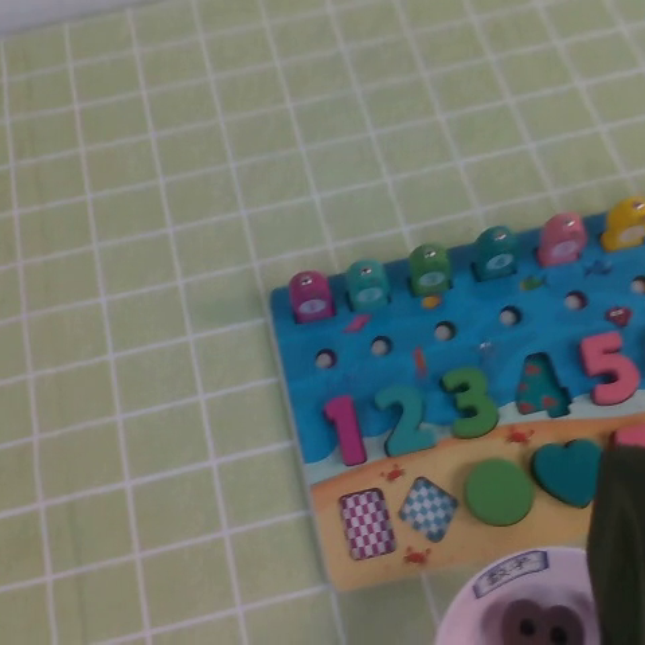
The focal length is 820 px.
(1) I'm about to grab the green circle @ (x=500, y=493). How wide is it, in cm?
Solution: 3.7 cm.
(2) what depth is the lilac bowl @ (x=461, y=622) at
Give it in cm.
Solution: 38.9 cm.
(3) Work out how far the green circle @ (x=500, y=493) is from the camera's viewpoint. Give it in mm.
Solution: 437 mm.
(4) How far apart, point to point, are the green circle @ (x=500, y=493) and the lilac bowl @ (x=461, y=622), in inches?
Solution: 3.0 in.
